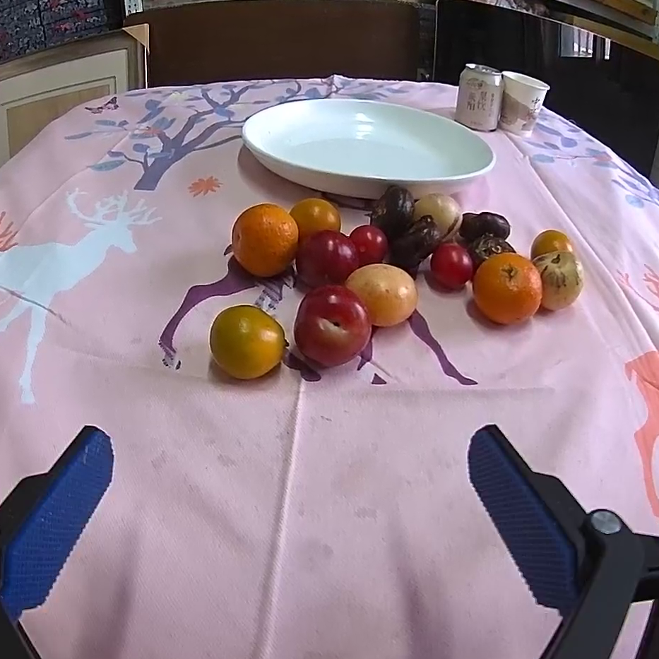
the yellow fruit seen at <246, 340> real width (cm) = 4
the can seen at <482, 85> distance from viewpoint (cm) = 50
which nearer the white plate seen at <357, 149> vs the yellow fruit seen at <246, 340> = yellow fruit
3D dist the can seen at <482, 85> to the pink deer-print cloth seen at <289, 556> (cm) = 59
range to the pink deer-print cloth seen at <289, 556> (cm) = 15
